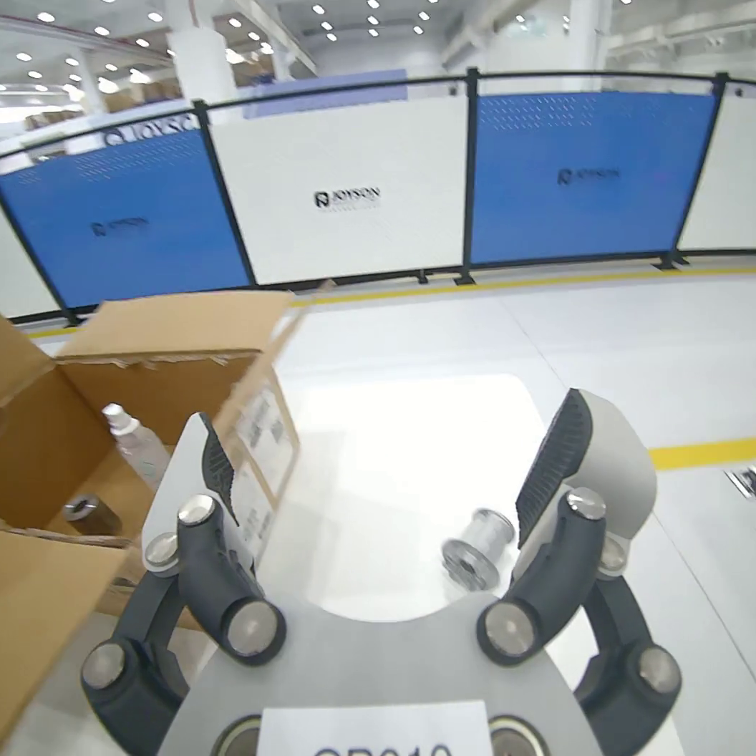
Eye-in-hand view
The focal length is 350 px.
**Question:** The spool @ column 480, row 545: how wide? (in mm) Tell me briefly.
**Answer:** Measured across, the spool @ column 480, row 545 comes to 48 millimeters.

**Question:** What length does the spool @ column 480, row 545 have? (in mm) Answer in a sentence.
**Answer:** A ruler laid along the spool @ column 480, row 545 would read about 72 millimeters.

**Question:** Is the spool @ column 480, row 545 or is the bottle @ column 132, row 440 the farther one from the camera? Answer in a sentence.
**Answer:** Between the spool @ column 480, row 545 and the bottle @ column 132, row 440, the one lying at greater depth is the bottle.

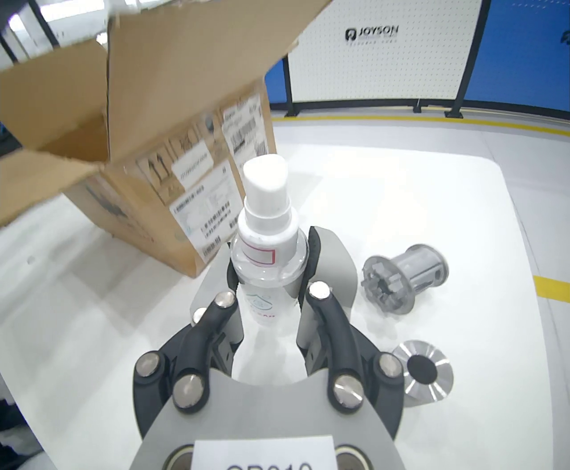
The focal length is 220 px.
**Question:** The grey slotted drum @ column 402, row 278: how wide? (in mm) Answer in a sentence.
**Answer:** Measured across, the grey slotted drum @ column 402, row 278 comes to 46 millimeters.

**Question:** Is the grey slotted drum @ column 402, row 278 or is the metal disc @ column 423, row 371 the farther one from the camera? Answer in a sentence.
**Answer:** Between the grey slotted drum @ column 402, row 278 and the metal disc @ column 423, row 371, the one lying at greater depth is the grey slotted drum.

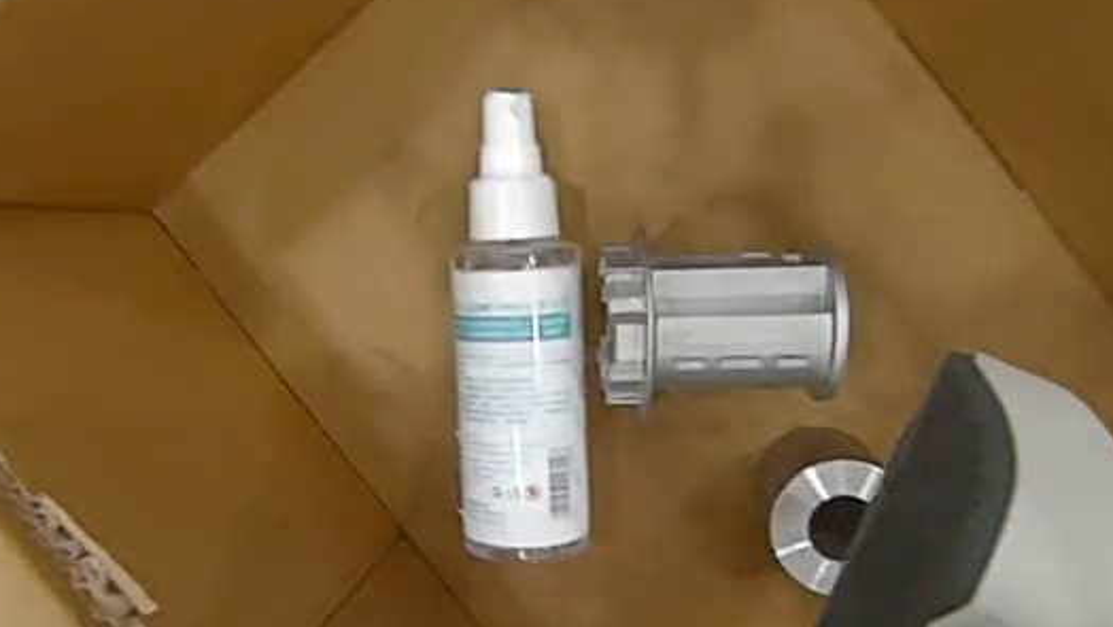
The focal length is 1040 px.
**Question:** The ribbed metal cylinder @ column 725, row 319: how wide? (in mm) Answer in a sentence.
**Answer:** Measured across, the ribbed metal cylinder @ column 725, row 319 comes to 37 millimeters.

